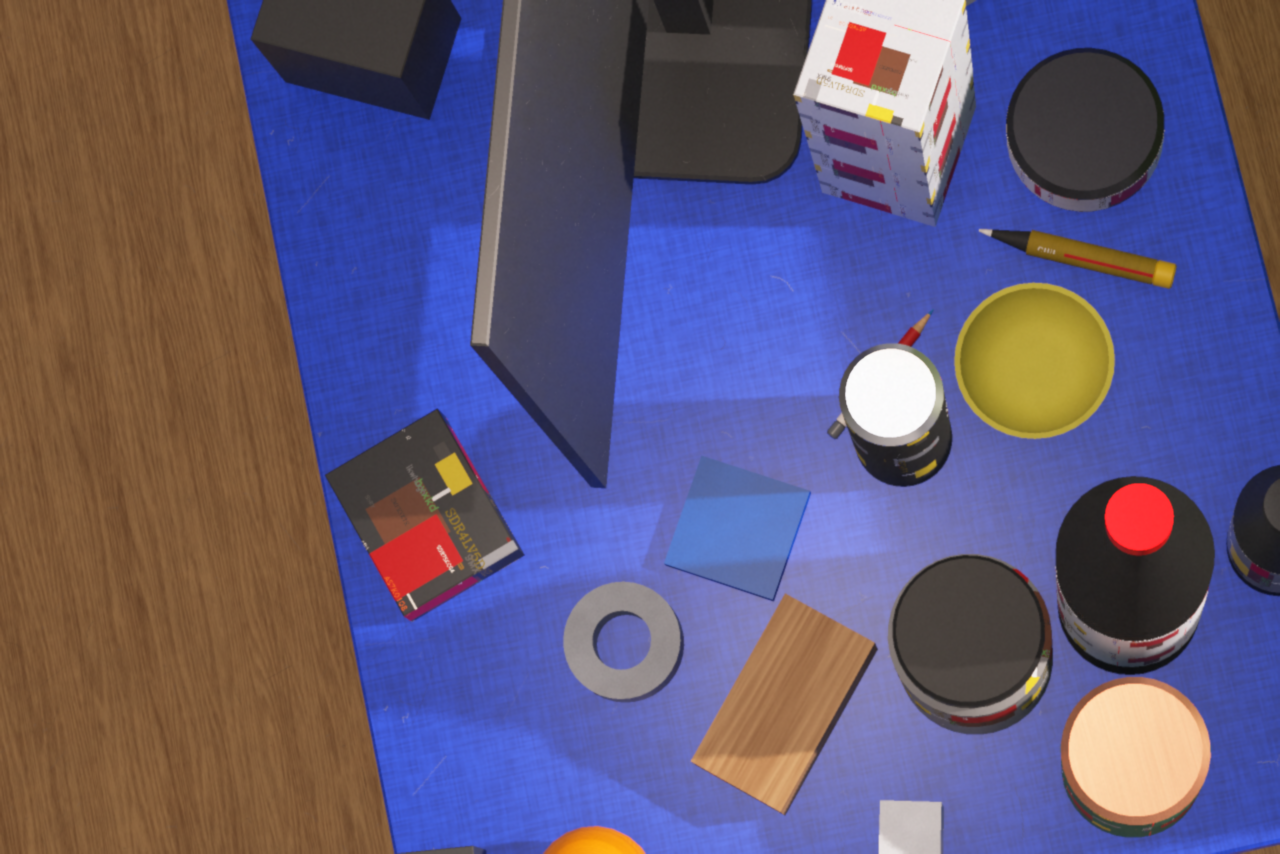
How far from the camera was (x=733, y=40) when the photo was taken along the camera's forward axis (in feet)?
6.165

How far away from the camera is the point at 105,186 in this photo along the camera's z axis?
9.528ft

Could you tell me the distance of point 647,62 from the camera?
1883 millimetres

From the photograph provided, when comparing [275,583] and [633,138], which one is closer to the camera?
[633,138]

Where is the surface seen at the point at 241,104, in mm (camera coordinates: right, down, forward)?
(-342, -277, 2902)

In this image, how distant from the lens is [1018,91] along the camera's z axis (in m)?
1.829

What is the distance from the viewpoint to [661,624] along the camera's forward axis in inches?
71.47

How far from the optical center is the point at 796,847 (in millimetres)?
1804

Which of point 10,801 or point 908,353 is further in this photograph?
point 10,801

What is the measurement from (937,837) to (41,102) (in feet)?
4.715

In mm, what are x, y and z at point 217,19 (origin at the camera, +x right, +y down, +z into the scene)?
(-365, -352, 2919)

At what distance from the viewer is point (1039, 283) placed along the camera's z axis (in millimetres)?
1815

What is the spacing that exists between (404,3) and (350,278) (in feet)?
0.536

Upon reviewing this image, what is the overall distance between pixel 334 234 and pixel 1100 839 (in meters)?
0.540

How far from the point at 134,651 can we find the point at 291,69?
1.048m

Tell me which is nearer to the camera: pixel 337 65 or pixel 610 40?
pixel 610 40

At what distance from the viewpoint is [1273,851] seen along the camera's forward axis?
8.790ft

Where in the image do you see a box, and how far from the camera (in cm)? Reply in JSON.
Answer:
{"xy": [424, 515], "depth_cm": 183.6}
